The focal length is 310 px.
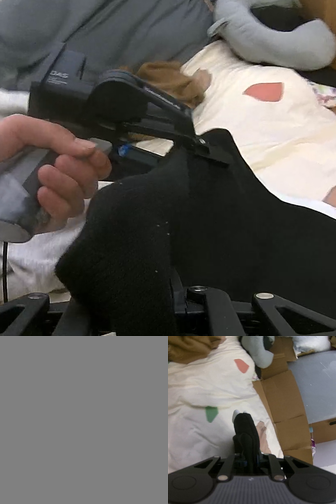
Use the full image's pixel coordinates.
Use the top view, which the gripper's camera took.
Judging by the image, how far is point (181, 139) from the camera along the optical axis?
0.262 m

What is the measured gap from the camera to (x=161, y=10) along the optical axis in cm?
65.2

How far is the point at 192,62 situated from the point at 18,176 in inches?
21.93

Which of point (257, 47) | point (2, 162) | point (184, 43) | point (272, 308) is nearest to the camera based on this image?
point (272, 308)

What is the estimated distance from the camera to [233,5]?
60.8 cm

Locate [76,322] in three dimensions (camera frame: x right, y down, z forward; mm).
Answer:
(-23, 39, 69)

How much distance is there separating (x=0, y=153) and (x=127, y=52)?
52.8cm

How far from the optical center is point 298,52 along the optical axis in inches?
21.98

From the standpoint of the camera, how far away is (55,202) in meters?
0.225

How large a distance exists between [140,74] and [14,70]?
292mm

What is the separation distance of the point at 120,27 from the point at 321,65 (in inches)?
17.66

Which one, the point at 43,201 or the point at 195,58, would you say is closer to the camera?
the point at 43,201

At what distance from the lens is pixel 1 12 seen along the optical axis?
1.913 ft

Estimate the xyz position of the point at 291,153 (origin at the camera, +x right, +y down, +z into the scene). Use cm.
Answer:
(19.4, -2.6, 45.8)

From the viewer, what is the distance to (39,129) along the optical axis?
0.736 feet

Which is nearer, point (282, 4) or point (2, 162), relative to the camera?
point (2, 162)

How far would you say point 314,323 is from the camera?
69 millimetres
